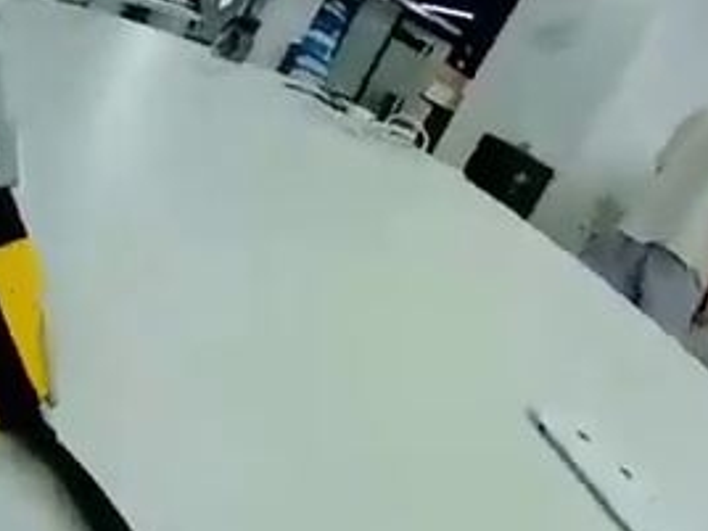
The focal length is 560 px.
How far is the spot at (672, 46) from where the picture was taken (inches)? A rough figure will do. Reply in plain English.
I'd say 94 inches.
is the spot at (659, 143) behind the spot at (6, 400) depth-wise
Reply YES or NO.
YES.
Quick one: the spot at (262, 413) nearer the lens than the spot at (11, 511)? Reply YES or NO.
NO.
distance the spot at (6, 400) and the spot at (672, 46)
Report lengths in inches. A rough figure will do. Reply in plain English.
Close to 122 inches.
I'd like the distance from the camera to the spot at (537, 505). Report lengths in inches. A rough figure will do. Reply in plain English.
Estimated at 9 inches.
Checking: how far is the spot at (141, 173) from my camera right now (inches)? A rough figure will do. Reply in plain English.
I'd estimate 14 inches.
